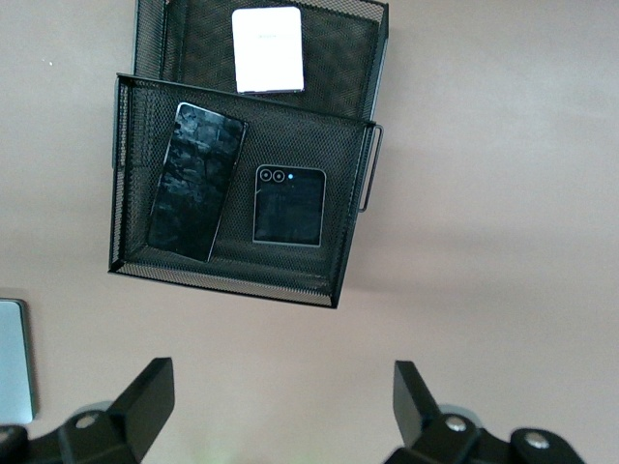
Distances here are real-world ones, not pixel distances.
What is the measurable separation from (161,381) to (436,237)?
0.46 m

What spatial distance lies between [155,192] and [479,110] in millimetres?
426

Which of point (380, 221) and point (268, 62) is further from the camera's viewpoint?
point (380, 221)

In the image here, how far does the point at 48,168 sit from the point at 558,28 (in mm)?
697

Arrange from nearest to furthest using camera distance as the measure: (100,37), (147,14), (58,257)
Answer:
(147,14) → (100,37) → (58,257)

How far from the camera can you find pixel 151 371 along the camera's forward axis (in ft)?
0.45

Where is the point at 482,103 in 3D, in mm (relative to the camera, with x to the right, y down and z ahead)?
(226, -172, 493)

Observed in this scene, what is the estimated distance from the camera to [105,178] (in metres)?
0.51

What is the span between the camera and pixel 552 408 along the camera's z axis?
0.60m

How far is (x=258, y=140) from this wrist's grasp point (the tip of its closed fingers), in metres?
0.28

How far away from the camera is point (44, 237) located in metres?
0.53

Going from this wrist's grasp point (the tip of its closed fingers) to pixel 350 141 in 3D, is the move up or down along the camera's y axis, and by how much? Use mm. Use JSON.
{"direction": "up", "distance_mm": 158}

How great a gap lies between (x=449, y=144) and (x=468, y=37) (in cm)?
13.5

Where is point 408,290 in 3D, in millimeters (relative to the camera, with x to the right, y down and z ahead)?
(143, 84, 552)

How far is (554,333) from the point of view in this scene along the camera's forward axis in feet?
1.87

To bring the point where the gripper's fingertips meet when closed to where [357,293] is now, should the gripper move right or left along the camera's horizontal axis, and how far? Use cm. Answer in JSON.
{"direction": "right", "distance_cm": 7.8}

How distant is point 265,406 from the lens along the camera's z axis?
1.951ft

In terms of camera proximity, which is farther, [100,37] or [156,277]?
[100,37]

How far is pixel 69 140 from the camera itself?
49.9cm

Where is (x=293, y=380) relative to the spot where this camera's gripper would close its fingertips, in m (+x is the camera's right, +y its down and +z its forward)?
(-0.018, 0.170, 0.421)

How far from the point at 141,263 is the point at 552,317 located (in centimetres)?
58.2

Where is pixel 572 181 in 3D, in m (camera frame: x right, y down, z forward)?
(0.363, -0.073, 0.517)

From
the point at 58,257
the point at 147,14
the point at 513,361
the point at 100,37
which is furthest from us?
the point at 513,361

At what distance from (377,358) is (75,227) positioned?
0.48 m

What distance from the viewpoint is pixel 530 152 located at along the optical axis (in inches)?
19.99

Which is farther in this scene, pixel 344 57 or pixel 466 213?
pixel 466 213

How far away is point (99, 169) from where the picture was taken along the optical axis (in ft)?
1.67
